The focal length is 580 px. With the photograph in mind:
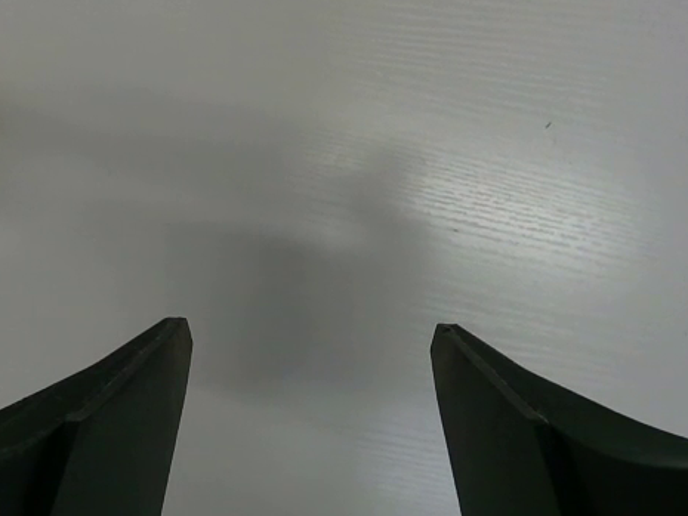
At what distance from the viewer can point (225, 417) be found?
11.50 inches

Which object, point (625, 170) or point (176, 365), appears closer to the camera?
point (176, 365)

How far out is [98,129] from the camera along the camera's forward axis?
0.281 meters

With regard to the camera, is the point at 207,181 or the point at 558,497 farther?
the point at 207,181

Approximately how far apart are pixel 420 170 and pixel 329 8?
0.087m

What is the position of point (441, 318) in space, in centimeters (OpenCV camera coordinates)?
(4.6, 2.9, 28.1)

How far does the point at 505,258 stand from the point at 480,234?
0.053ft

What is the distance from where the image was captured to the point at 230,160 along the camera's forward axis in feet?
0.915

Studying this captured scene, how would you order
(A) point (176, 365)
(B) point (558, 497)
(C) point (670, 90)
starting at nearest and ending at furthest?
(B) point (558, 497)
(A) point (176, 365)
(C) point (670, 90)

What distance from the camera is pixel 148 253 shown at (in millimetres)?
286

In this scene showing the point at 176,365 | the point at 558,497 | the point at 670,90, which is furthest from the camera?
the point at 670,90

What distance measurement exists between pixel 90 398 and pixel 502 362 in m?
0.074

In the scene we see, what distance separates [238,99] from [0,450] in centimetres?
23.3

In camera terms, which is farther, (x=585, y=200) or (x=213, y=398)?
(x=213, y=398)

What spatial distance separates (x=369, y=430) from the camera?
0.288m

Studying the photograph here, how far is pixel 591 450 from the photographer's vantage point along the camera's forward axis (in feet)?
0.225

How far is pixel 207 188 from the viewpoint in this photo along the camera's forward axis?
281 mm

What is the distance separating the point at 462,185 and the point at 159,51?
0.521 feet

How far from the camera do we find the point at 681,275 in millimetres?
272

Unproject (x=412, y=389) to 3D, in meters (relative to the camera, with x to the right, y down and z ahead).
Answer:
(0.033, 0.064, 0.285)

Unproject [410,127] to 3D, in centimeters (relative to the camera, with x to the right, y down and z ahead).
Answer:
(3.1, -6.1, 27.3)

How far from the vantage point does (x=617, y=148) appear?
0.268 metres

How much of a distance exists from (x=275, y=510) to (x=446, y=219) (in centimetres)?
17.0
